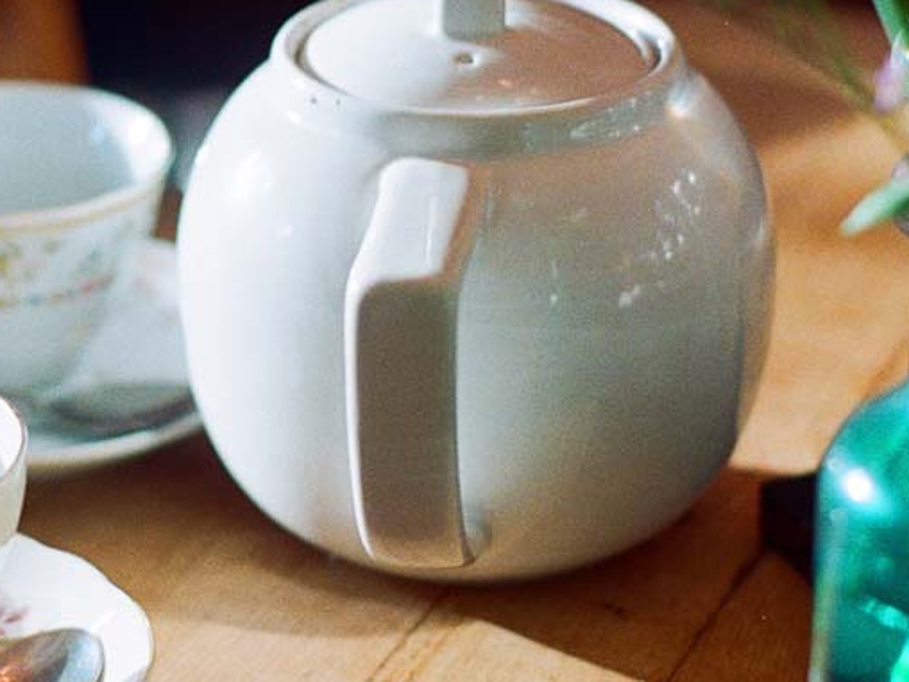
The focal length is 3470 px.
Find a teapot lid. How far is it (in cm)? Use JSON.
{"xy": [471, 38], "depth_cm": 84.7}
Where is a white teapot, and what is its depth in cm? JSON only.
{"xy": [476, 271], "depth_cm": 81.4}
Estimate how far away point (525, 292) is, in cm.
81.5
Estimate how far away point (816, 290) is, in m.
1.027
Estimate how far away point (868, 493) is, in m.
0.716
